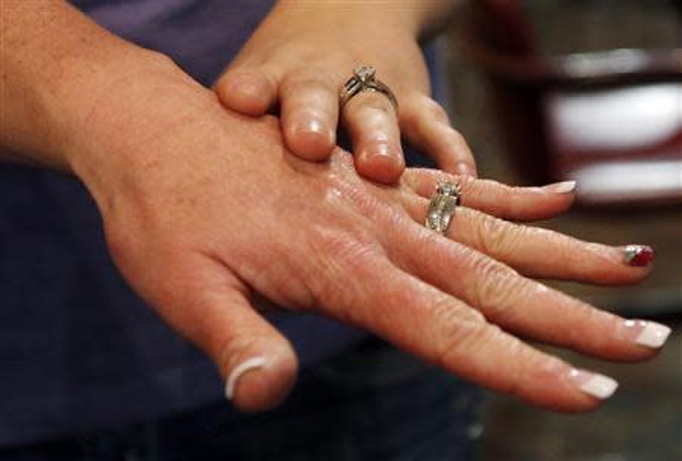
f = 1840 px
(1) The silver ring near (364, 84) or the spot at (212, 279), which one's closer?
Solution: spot at (212, 279)
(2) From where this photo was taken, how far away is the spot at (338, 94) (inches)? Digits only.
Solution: 26.7
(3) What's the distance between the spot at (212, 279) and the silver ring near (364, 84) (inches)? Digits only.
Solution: 4.9
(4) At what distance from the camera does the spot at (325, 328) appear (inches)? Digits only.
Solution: 30.9
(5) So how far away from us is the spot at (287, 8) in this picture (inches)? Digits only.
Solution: 28.6
